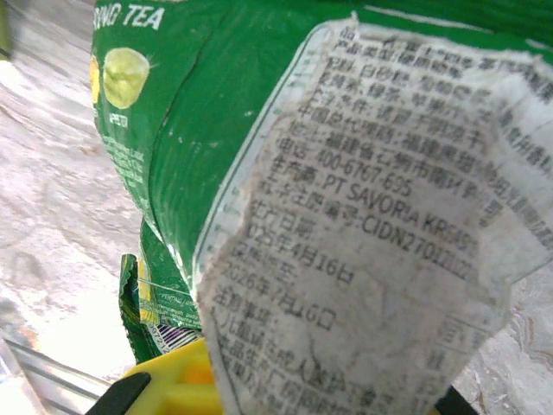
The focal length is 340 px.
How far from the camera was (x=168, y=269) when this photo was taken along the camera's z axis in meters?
0.10

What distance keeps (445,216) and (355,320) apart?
0.81 inches

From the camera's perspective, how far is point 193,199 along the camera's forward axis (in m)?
0.06

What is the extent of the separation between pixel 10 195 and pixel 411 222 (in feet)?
0.82

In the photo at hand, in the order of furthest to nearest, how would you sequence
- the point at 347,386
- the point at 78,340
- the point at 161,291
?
the point at 78,340
the point at 161,291
the point at 347,386

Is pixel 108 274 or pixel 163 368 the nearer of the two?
pixel 163 368

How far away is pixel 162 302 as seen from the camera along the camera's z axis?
10.2cm

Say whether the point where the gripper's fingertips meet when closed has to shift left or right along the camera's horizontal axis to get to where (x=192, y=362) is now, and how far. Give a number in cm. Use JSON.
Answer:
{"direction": "left", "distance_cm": 1.8}

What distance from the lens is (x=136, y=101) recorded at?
70mm

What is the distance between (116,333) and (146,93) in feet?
0.67

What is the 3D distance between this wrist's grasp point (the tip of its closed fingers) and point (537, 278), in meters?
0.12

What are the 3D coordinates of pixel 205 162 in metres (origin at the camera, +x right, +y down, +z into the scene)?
(-0.013, -0.008, 0.060)

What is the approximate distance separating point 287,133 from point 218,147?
0.50 inches

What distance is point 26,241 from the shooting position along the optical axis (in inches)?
8.75

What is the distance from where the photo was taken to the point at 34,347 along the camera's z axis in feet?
0.84

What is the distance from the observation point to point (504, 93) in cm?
5.2

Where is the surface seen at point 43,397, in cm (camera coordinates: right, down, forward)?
(-19.0, 15.4, 27.1)

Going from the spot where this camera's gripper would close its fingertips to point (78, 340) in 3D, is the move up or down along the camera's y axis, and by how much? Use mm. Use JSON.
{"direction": "down", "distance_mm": 59}

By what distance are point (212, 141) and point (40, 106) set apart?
179 mm

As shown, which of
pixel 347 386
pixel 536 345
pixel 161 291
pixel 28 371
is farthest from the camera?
pixel 28 371

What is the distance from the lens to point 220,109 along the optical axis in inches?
2.38

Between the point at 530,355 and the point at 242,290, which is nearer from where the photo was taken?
the point at 242,290

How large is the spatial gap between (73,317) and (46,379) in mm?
78

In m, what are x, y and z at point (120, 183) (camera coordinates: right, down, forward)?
(-0.087, -0.013, 0.186)

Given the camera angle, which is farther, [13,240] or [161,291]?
[13,240]

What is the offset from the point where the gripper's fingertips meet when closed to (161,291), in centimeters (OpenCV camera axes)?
(-3.6, -1.0, 0.8)

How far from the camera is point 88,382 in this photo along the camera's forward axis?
0.814 ft
